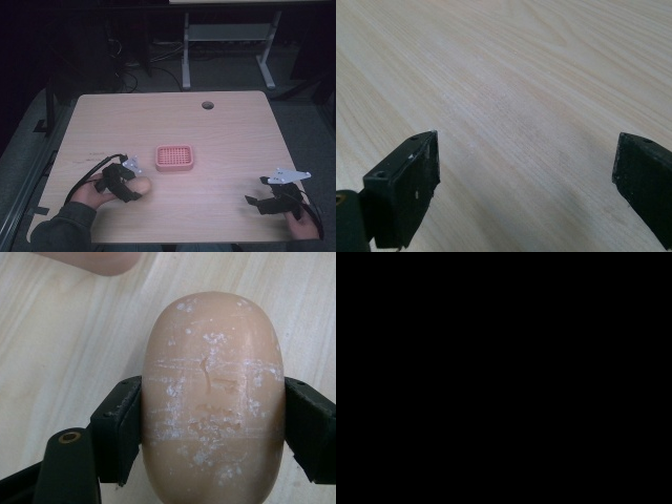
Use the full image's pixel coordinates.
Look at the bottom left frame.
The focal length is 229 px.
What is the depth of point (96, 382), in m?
0.135
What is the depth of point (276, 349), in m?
0.086
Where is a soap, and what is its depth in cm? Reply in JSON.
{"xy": [212, 398], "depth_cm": 7.3}
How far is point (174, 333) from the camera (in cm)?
8.0
